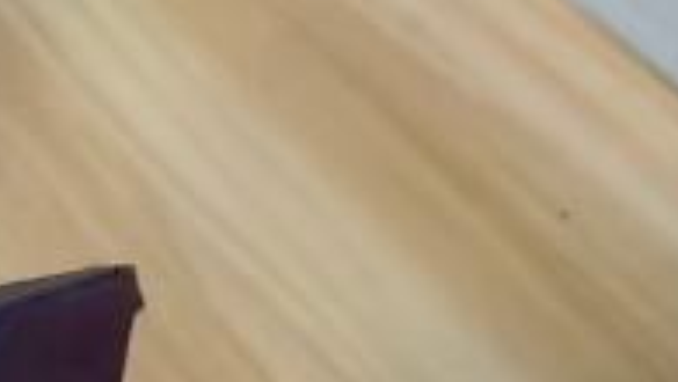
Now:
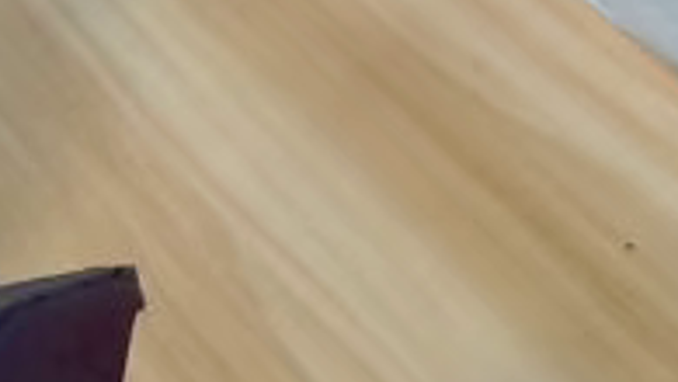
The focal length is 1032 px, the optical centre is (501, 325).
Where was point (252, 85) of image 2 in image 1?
[182, 44]
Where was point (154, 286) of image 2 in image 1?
[87, 253]
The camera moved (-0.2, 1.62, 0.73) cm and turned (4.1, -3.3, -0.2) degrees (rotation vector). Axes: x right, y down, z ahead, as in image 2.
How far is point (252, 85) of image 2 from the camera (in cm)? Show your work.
Match in image 1: (182, 44)
Lens distortion: small
With the camera's turn undone = (182, 44) rotated by (-4.1, 3.3, 0.2) degrees = (252, 125)
Disparity in y = 125 - 85 = 40 px
Pixels from centre = 125 - 325 = -200 px
Depth = (focal length × move down - pixels from centre × move ahead) / disparity = (1032 × 1.62 - (-200) × 0.73) / 40 = (1671.84 - (-146)) / 40 = 1817.84 / 40 = 45.4 cm
